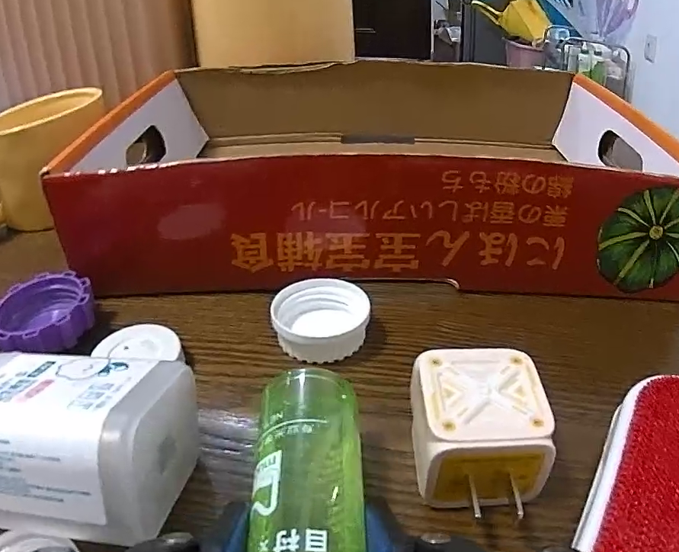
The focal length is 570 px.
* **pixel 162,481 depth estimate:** 6 inches
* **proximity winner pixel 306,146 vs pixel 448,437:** Pixel 448,437
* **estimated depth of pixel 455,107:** 17 inches
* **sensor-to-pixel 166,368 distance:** 7 inches
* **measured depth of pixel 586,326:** 10 inches
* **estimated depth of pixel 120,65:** 18 inches
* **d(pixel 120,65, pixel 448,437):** 18 inches
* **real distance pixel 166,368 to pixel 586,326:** 7 inches
